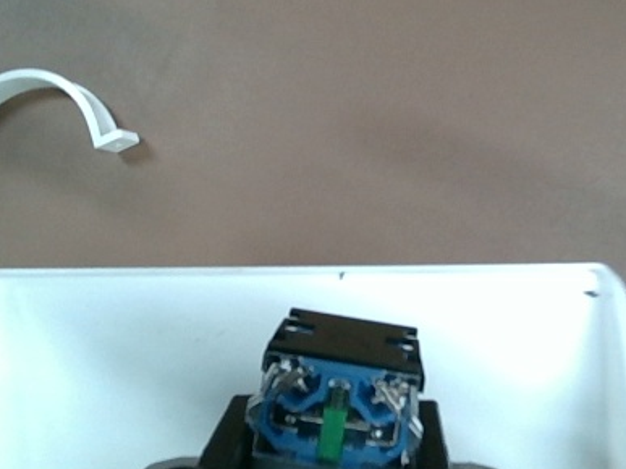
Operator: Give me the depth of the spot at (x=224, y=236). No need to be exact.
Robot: Roughly 491 mm.
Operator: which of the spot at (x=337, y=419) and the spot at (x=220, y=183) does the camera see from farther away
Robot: The spot at (x=220, y=183).
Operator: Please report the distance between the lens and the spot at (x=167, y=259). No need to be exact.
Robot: Roughly 503 mm.
